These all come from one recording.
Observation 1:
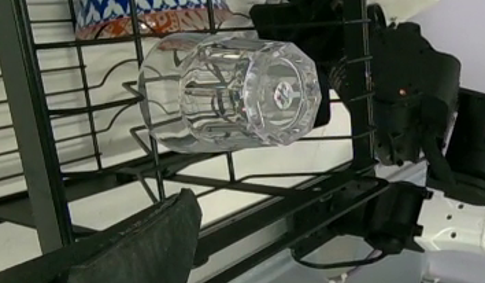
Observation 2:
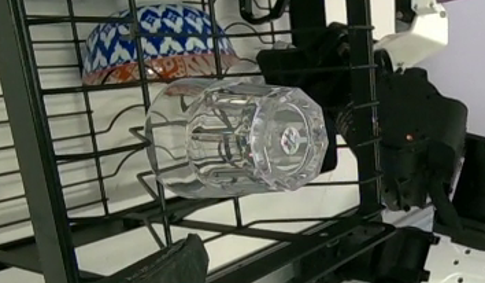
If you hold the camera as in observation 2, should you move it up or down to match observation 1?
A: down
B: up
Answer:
A
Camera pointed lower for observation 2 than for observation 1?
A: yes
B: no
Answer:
B
